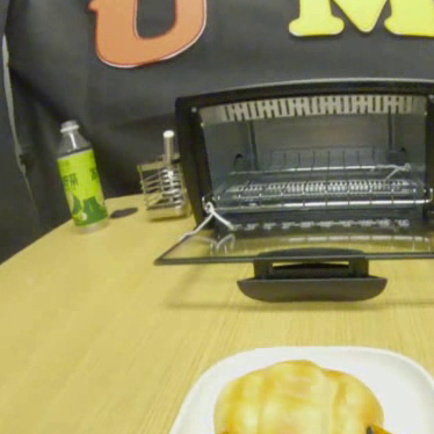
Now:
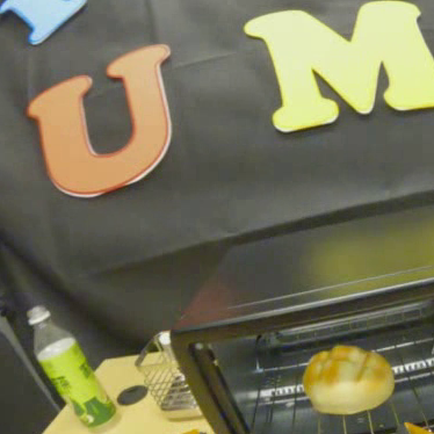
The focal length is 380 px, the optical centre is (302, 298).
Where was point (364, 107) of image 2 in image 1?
[366, 27]
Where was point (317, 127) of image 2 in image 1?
[324, 35]
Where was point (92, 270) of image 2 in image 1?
[113, 126]
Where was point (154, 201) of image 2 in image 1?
[179, 75]
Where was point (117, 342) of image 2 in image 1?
[123, 187]
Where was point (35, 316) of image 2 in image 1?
[66, 127]
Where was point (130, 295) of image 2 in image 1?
[143, 144]
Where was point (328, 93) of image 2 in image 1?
[338, 13]
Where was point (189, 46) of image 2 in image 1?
out of view
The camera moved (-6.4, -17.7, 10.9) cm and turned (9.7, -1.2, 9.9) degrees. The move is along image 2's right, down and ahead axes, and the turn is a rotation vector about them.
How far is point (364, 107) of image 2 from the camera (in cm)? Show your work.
Same point in image 1: (366, 27)
Lens distortion: too large to triangulate
Depth by eye ≈ 57.5 cm
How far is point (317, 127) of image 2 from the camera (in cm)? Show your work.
Same point in image 1: (324, 35)
Lens distortion: too large to triangulate
Depth by eye ≈ 58.6 cm
